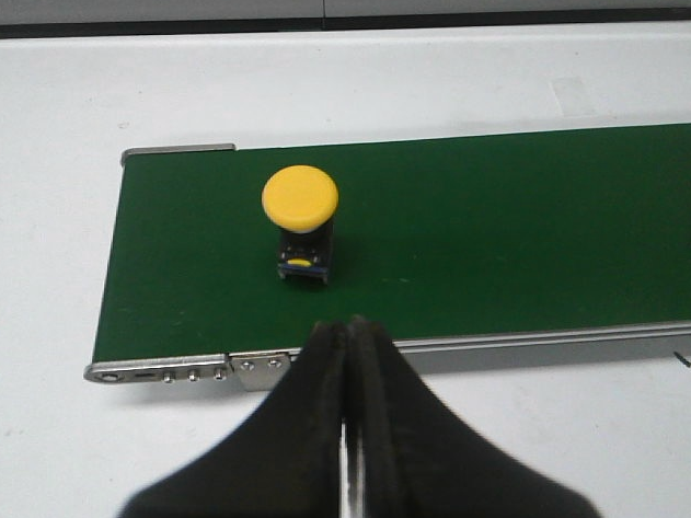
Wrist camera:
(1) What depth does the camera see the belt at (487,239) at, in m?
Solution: It's roughly 0.341 m from the lens.
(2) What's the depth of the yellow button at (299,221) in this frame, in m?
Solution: 0.268 m or so.
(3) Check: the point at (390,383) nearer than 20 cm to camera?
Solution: yes
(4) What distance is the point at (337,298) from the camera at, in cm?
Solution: I'd estimate 32.3 cm.
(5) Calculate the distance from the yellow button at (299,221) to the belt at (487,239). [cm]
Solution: It comes to 13.5 cm.
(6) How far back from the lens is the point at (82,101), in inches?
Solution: Roughly 19.1 in.
